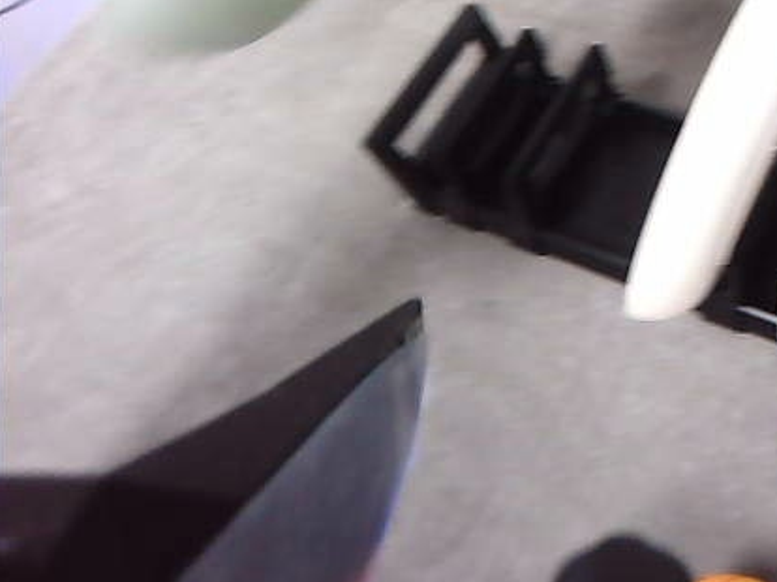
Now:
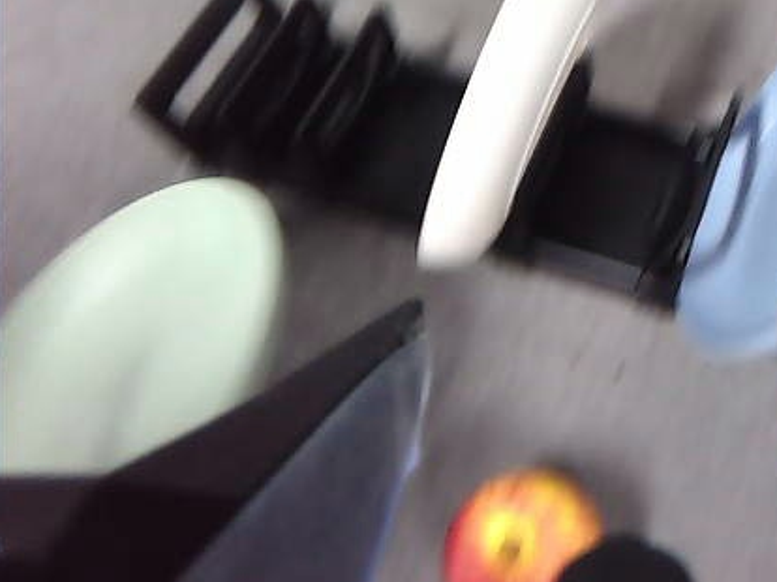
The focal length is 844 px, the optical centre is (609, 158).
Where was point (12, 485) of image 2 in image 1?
on the gripper
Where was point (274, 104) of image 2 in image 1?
[490, 145]
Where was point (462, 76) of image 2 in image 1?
[675, 118]
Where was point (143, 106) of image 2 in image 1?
[370, 148]
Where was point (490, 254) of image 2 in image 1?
[702, 309]
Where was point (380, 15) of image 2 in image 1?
[595, 55]
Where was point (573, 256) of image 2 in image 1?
out of view
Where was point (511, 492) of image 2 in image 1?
out of view
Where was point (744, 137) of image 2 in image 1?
out of view
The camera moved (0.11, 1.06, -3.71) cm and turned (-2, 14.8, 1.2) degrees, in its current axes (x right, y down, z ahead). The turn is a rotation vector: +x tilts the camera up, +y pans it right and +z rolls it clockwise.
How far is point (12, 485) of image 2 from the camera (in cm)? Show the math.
Same point in image 1: it moves with the camera, so can't triangulate
Depth by eye: about 5.8 cm
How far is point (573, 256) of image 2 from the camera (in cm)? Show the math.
Same point in image 1: out of view, so can't triangulate
Depth by eye: about 48.1 cm
